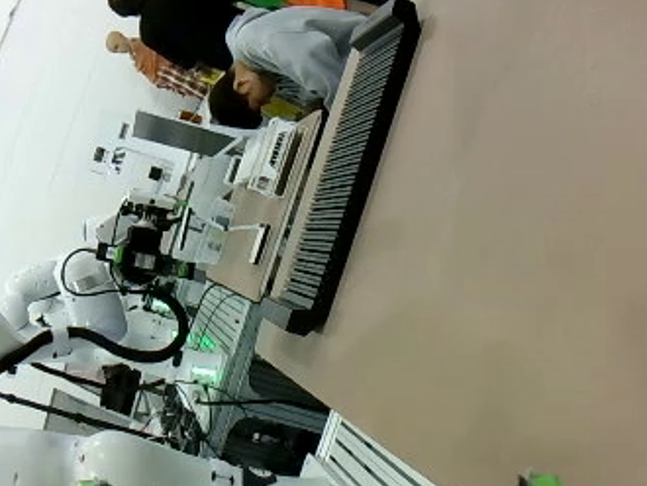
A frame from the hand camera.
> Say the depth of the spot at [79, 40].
461.6cm
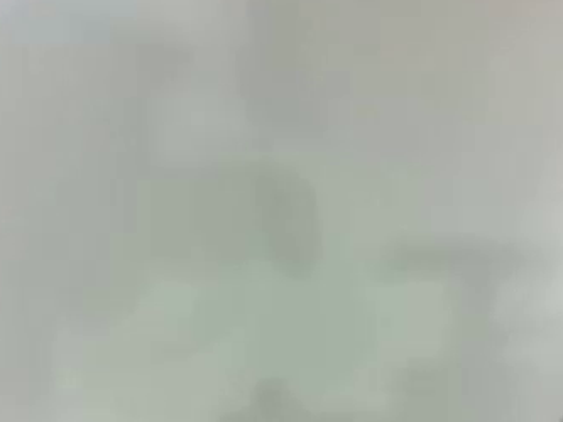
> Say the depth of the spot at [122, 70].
27.8cm
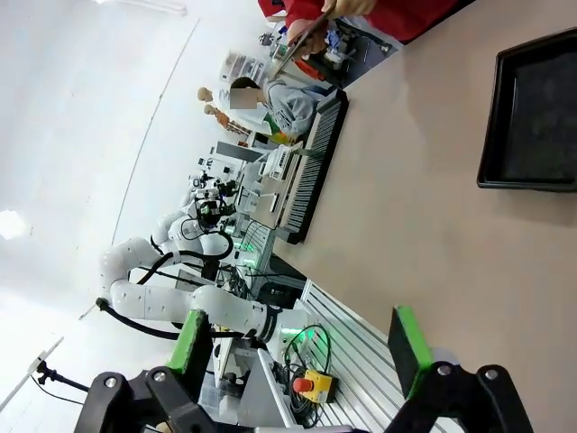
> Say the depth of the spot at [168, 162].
461.4cm
